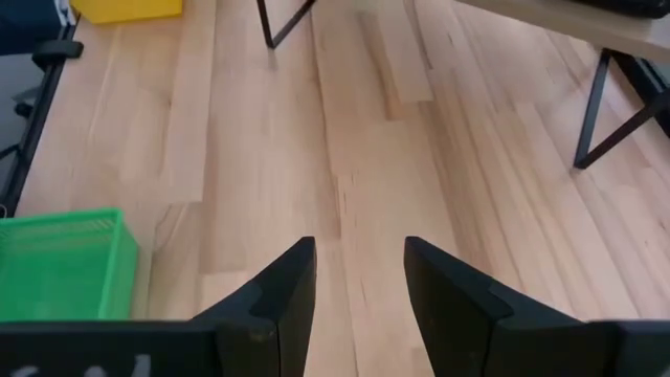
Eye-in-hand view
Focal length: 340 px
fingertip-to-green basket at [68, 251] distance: 0.34 meters.
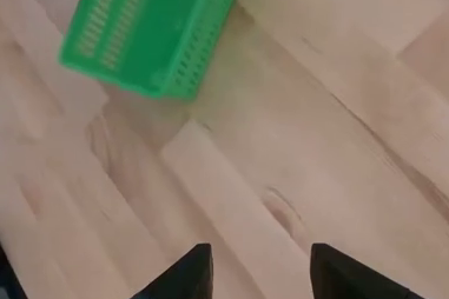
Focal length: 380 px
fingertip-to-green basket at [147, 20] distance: 0.30 meters.
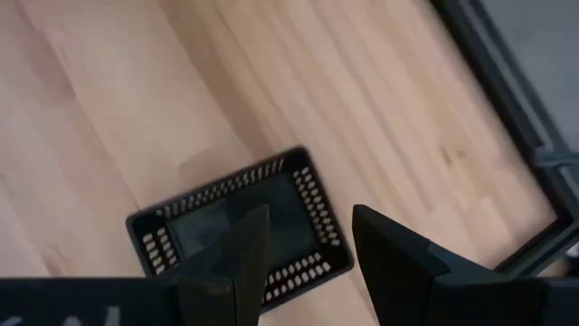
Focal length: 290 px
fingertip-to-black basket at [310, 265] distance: 0.18 meters.
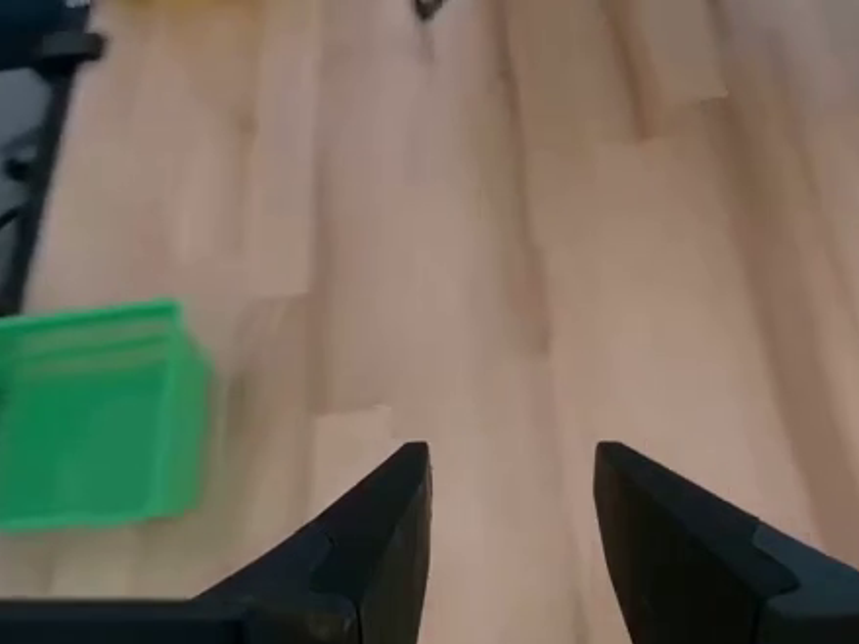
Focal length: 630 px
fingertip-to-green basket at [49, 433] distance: 0.36 meters.
